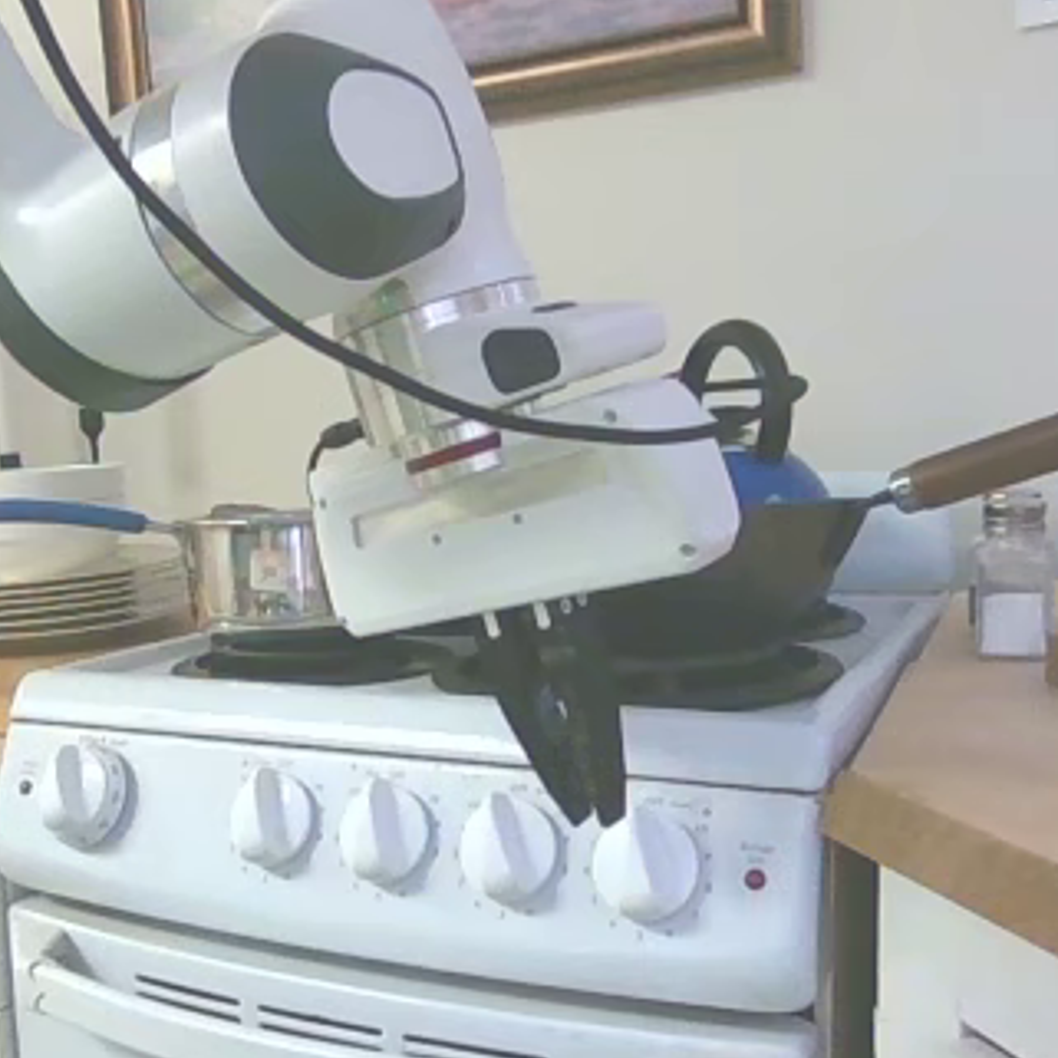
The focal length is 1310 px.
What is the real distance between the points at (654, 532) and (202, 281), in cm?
18.3
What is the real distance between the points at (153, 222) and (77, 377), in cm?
8.1
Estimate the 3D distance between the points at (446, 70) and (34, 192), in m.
0.163
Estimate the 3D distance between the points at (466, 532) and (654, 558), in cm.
8.9
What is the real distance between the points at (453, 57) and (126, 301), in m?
0.166
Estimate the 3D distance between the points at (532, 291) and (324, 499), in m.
0.137
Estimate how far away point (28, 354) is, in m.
0.486
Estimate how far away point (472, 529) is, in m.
0.536
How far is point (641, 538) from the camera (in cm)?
48.4
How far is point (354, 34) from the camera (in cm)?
47.2
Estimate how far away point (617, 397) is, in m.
0.468
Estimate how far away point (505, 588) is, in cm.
53.3
